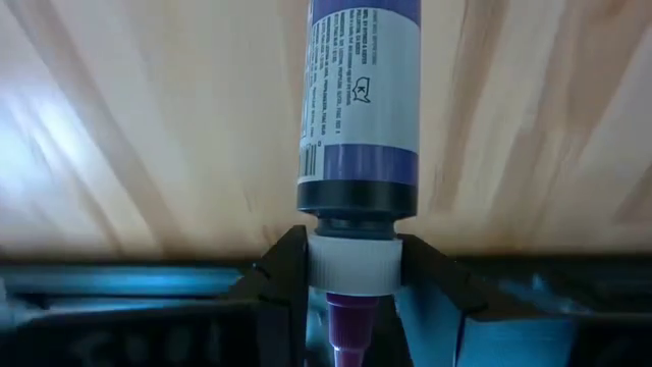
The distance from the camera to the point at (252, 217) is 25.7cm.
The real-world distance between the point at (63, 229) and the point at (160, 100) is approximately 17.9cm.
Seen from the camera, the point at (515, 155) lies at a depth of 20.7cm.
